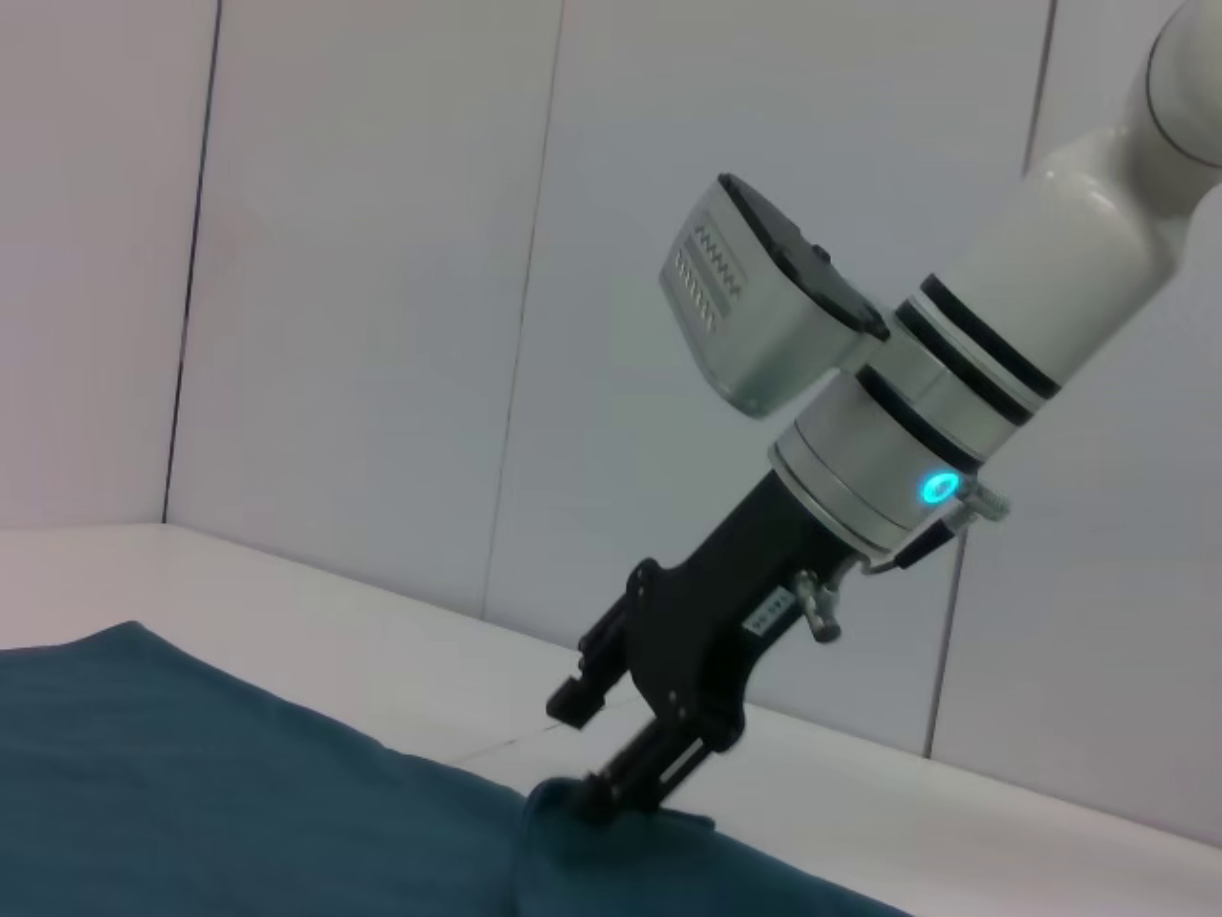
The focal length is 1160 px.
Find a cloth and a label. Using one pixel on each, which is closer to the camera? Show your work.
Cloth: at (167, 788), depth ≈ 55.9 cm
Label: at (778, 602), depth ≈ 48.3 cm
Comparison: 48.3 < 55.9
Closer to the camera: label
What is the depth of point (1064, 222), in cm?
42.8
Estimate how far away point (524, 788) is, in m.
0.634
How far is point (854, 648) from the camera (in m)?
0.833
